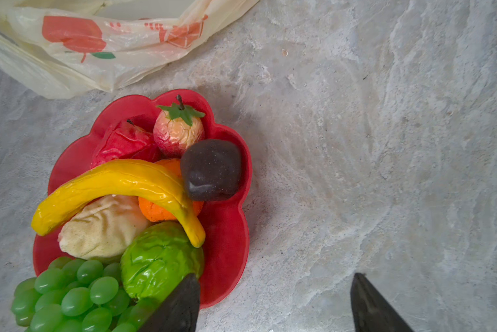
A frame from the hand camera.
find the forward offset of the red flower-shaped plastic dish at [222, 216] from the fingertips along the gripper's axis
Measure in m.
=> 0.133 m along the approach axis.
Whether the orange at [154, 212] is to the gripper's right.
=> no
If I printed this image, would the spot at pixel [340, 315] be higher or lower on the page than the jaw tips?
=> The spot at pixel [340, 315] is lower in the image.
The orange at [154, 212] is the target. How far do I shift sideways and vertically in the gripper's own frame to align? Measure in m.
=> Move the gripper 0.124 m left and 0.060 m down.
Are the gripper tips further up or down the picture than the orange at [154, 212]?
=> In the picture, the gripper tips appear further down.
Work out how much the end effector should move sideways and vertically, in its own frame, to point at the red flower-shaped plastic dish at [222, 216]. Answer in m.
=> It's 0.061 m left and 0.081 m down.
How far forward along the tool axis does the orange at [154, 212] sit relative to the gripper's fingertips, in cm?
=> About 11.4 cm along the axis.
